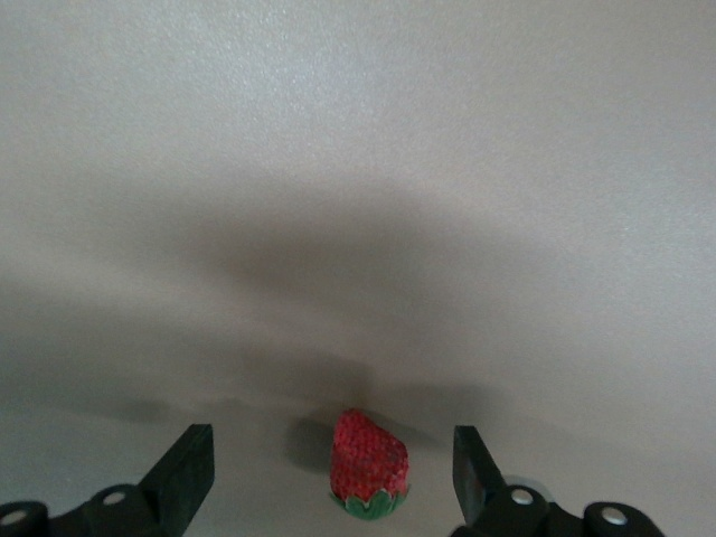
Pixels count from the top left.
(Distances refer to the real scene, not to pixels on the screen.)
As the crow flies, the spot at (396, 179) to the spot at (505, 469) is 0.136 m.
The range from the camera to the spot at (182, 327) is 0.158 m.
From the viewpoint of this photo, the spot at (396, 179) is 0.152 m away.
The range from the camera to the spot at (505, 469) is 0.191 m.
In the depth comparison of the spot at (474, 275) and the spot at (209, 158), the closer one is the spot at (209, 158).
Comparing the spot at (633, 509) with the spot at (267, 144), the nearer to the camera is the spot at (633, 509).
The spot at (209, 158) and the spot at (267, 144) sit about 0.020 m from each other.
